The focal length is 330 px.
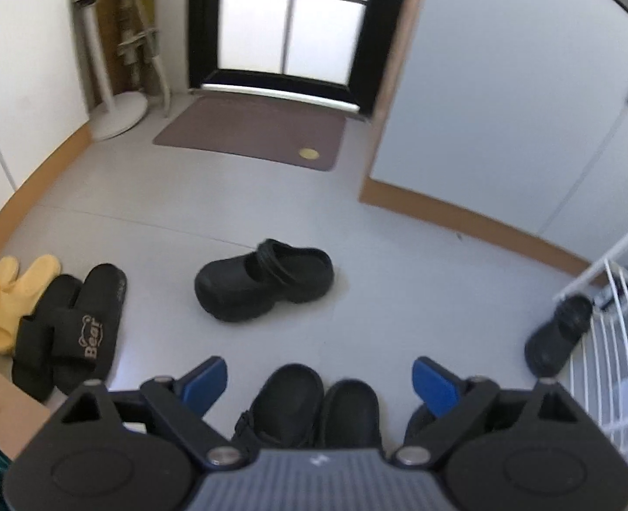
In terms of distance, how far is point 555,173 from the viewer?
0.58 meters

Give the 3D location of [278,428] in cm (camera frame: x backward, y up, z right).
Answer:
(-42.4, -25.2, -5.3)

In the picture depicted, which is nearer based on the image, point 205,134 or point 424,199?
point 424,199

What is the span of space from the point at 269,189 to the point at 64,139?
68.1cm

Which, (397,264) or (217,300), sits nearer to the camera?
(217,300)

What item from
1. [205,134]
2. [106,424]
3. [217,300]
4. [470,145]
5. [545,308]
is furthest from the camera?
[205,134]

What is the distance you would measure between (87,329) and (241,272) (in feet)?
0.94

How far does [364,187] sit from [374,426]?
54.6 cm

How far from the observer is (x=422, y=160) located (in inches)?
26.23

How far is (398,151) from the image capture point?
0.67 meters

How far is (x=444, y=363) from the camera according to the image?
1.843 ft

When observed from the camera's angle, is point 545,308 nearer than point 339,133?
Yes

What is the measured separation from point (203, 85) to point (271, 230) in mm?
827

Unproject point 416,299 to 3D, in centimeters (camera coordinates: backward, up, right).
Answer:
(-64.7, -9.0, 21.4)

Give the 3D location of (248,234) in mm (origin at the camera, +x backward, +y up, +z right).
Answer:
(-695, 46, -142)

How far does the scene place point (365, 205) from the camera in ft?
2.67

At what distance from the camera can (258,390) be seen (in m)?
0.49

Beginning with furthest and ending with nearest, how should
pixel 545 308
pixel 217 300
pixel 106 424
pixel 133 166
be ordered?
pixel 133 166 → pixel 545 308 → pixel 217 300 → pixel 106 424

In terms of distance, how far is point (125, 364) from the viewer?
0.47 metres

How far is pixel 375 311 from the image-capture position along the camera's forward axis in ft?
2.02

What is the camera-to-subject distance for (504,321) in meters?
0.65

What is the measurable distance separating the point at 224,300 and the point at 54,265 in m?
0.42

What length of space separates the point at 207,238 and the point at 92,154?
0.60m
